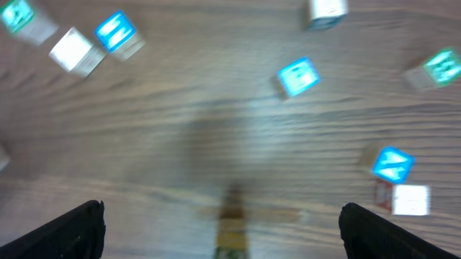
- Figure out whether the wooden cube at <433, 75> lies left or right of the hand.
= right
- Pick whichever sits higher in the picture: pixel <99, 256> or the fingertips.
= the fingertips
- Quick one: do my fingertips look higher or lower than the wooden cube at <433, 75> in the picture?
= lower
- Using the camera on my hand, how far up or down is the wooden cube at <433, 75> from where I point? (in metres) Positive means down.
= -0.024
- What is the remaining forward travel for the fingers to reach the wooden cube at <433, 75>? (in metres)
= 0.159
